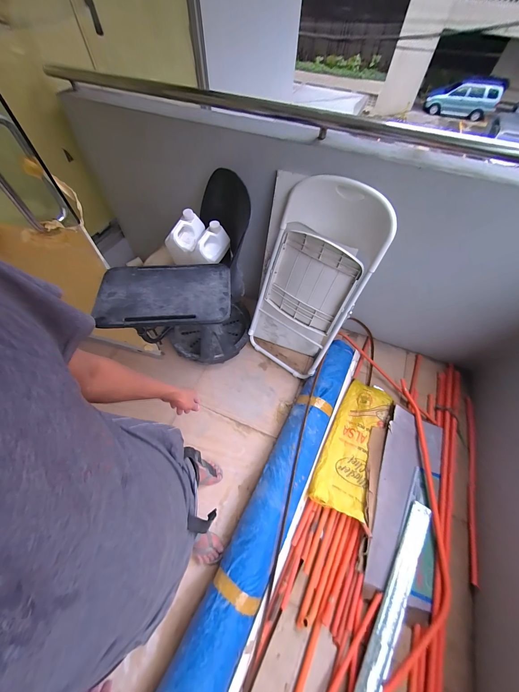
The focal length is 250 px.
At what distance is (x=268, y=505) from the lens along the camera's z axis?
1.07m

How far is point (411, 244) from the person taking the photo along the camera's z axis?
130.3 centimetres

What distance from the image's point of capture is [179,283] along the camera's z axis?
3.028ft

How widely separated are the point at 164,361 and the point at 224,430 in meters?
0.55

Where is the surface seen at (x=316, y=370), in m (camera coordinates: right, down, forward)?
(0.308, 0.135, 1.367)

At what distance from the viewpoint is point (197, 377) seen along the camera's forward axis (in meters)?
1.48

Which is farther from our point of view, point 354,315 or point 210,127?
point 354,315

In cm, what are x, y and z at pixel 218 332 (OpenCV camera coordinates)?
(-22.7, -7.6, 139.4)

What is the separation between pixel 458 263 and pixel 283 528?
1.52 m

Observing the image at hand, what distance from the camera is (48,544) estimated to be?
18.3 cm

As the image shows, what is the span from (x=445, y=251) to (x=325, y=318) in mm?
705

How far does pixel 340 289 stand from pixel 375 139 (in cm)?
55.4

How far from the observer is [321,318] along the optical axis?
4.090ft

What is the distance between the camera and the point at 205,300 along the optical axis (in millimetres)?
909

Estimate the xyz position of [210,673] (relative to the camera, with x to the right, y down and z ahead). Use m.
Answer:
(-0.160, 1.068, 0.821)

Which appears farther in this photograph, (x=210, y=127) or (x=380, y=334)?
(x=380, y=334)

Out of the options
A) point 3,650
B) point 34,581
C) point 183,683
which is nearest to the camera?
point 3,650

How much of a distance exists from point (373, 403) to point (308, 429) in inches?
15.40

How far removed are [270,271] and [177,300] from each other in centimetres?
56.7

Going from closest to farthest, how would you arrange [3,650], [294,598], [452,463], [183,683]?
[3,650]
[183,683]
[294,598]
[452,463]

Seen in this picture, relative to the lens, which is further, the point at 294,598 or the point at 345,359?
the point at 345,359

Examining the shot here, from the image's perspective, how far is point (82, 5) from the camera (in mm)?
1111

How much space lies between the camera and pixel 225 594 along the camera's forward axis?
93.2cm
